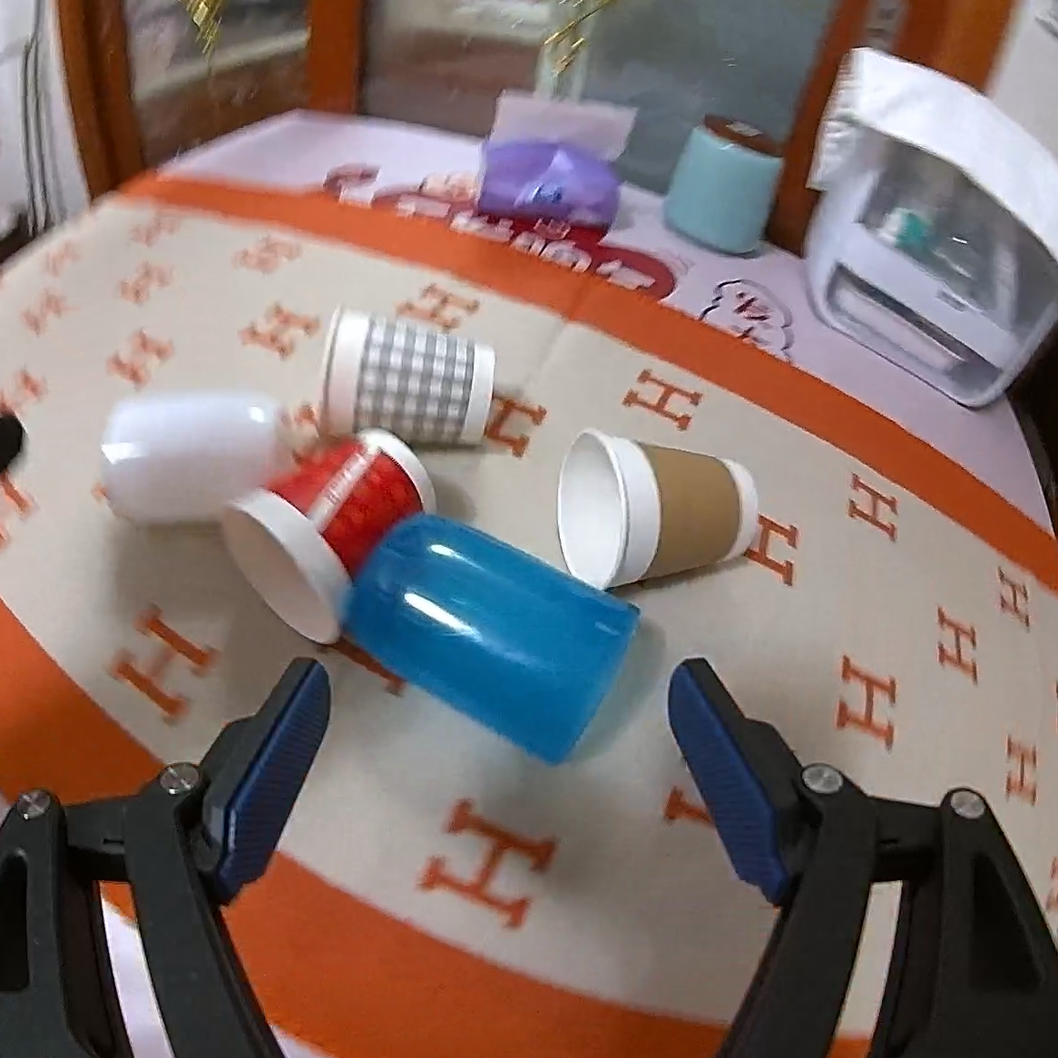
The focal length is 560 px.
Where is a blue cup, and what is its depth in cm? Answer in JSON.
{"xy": [524, 648], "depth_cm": 19.1}
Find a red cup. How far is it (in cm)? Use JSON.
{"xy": [303, 533], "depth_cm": 19.4}
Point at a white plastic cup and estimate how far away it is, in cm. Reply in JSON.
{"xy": [177, 455], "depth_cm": 22.6}
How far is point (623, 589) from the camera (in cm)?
27.1
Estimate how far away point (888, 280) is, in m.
0.377
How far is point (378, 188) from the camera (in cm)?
49.7
